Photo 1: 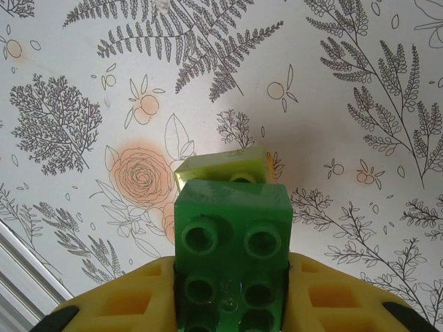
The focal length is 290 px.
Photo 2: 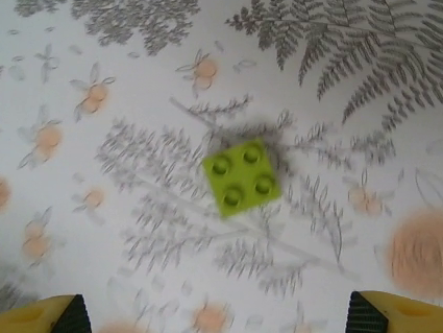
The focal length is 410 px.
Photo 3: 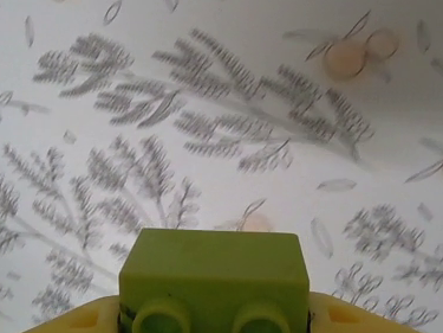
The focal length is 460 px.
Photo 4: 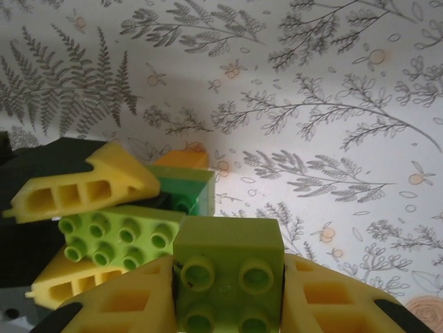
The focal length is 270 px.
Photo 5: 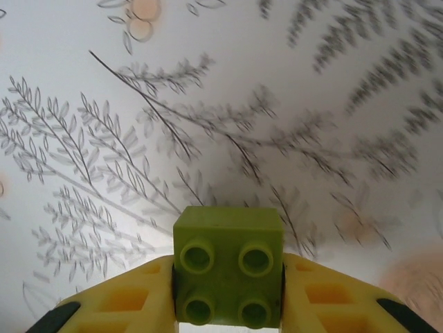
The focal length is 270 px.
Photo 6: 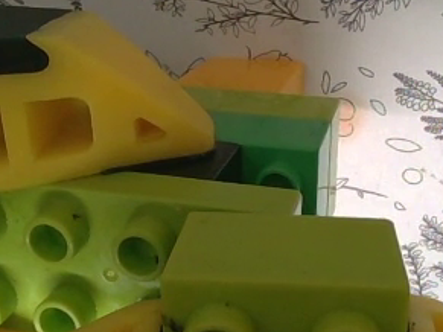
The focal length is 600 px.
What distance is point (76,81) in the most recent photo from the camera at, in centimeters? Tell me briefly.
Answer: Approximately 10.0 cm.
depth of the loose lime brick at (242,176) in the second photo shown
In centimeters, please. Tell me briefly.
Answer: 20.0 cm, roughly.
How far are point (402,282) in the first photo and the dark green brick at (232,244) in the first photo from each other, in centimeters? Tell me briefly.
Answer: Looks like 14.1 cm.
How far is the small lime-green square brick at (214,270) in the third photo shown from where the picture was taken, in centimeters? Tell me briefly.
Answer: 7.7 cm, roughly.
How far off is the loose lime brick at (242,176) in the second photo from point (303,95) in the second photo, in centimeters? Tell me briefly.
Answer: 5.7 cm
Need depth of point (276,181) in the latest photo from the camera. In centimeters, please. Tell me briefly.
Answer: Maybe 12.0 cm.
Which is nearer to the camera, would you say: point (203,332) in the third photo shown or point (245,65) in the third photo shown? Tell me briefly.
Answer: Closer: point (203,332) in the third photo shown
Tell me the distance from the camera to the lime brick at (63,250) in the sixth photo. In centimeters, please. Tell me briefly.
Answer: About 10.6 cm from the camera.
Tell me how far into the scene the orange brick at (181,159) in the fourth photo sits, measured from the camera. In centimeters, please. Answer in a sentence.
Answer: I'd estimate 20.4 cm.
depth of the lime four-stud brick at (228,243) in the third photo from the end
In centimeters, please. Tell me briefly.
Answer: About 7.6 cm from the camera.
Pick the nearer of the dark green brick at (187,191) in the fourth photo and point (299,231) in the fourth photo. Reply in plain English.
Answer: The dark green brick at (187,191) in the fourth photo, by the look of it.
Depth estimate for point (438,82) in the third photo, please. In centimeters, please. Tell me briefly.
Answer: About 13.4 cm from the camera.
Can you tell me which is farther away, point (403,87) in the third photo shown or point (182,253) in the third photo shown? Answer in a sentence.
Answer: I think point (403,87) in the third photo shown.
